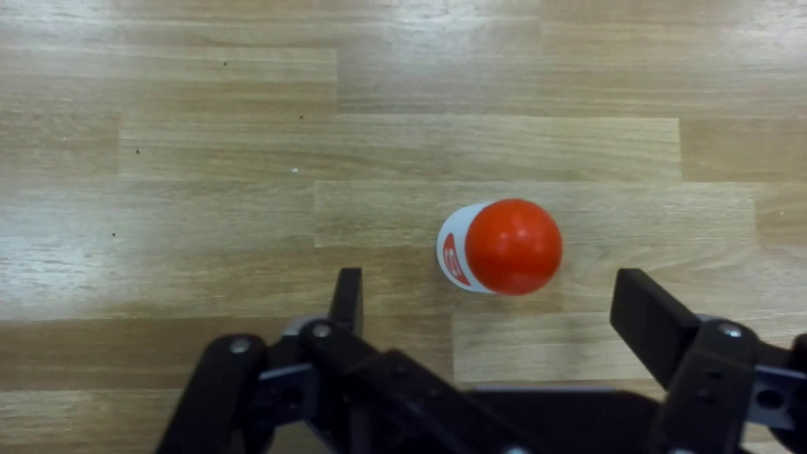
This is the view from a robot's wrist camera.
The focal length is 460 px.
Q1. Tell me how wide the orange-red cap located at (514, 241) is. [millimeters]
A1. Approximately 27 mm.

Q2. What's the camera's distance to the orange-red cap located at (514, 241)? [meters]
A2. Approximately 0.126 m.

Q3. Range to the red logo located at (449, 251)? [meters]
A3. Approximately 0.161 m.

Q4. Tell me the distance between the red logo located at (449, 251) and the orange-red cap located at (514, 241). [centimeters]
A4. Approximately 3.8 cm.

